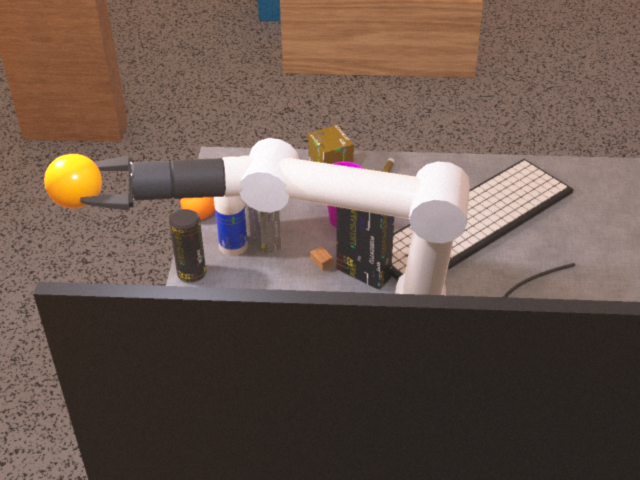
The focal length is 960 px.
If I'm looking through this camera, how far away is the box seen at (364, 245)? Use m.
It's 1.67 m away.
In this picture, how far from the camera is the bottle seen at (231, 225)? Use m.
Approximately 1.74 m.
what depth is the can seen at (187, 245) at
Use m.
It's about 1.67 m away.
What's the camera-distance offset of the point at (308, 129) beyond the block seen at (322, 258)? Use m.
1.70 m more distance.
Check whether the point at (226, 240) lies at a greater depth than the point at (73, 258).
No
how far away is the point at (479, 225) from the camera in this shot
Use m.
1.81 m, roughly.
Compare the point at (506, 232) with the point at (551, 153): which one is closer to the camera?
It looks like the point at (506, 232) is nearer.
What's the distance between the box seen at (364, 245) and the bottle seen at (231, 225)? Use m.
Best guess: 0.25 m.
